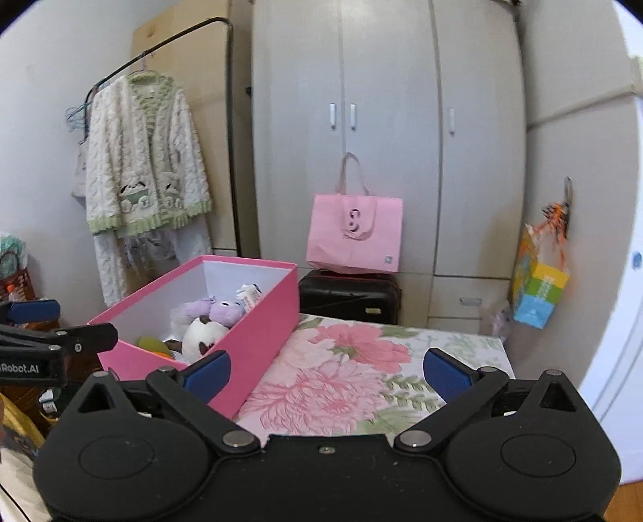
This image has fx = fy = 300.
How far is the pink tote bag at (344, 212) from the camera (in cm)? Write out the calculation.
Physical span ≈ 31.1 cm
Edge pixels: (313, 209), (402, 219)
Span in the image = √((402 - 313)² + (219 - 209)²) = 90 px
Depth = focal length × physical span / span in the image = 300 × 31.1 / 90 = 103.7 cm
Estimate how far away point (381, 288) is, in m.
0.986
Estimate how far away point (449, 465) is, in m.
0.046
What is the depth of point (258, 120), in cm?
101.0
